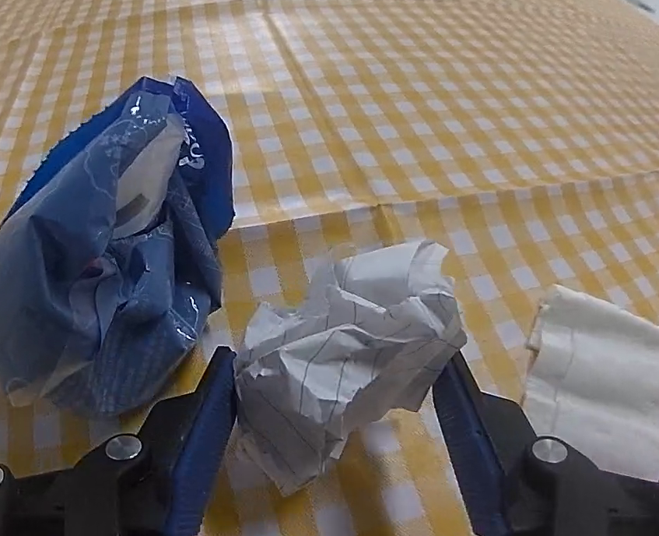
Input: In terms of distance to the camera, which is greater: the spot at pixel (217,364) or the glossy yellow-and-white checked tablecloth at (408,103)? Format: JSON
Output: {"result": "glossy yellow-and-white checked tablecloth at (408,103)"}
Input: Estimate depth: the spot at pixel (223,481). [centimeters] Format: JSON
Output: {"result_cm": 13.2}
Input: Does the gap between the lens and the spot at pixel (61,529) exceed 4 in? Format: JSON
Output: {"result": false}
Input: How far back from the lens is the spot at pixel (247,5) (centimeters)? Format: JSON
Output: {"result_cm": 35.5}
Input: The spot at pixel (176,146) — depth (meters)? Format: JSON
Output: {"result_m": 0.117}
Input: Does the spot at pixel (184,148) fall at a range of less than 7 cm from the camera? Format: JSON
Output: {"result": false}
